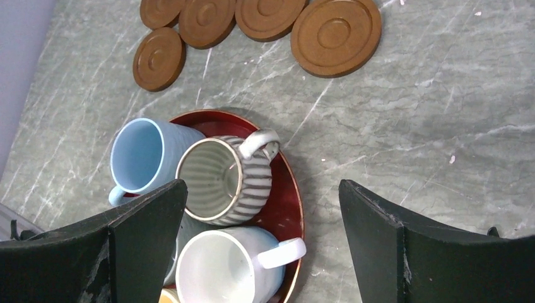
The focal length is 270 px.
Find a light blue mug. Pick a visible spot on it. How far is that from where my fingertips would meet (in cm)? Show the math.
Where the fingertips would meet: pixel (261, 184), depth ≈ 14.9 cm
Light blue mug: pixel (152, 141), depth ≈ 35.9 cm
Ahead = object depth - fingertip depth = 35.9 - 14.9 = 21.0 cm
Right of the fingertips ≈ -15.1 cm
Down from the fingertips ≈ -3.0 cm
Straight-line distance = sqrt(ahead^2 + right^2 + down^2) = sqrt(21.0^2 + (-15.1)^2 + (-3.0)^2) = 26.0 cm
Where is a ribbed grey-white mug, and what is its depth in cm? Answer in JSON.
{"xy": [223, 170], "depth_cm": 34.5}
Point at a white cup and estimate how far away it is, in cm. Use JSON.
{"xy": [235, 258], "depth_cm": 31.1}
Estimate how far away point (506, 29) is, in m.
0.266
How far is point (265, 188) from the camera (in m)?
0.297
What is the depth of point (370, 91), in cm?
31.0
